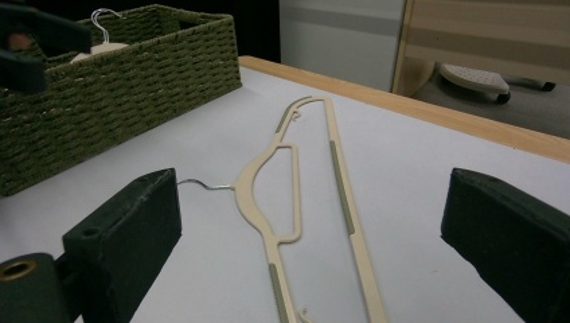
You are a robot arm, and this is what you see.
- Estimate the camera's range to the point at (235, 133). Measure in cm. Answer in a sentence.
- The point at (235, 133) lies at roughly 41.8 centimetres from the camera.
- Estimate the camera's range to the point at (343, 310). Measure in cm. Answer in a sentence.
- The point at (343, 310) lies at roughly 21.8 centimetres from the camera.
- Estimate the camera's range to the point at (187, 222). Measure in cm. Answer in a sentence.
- The point at (187, 222) lies at roughly 29.4 centimetres from the camera.
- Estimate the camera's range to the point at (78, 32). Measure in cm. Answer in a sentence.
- The point at (78, 32) lies at roughly 25.4 centimetres from the camera.
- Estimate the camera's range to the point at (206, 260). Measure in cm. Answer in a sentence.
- The point at (206, 260) lies at roughly 25.9 centimetres from the camera.
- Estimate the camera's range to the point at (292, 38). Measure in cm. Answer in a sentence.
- The point at (292, 38) lies at roughly 167.8 centimetres from the camera.
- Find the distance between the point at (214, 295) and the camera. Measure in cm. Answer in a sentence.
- The point at (214, 295) has a depth from the camera of 23.3 centimetres.
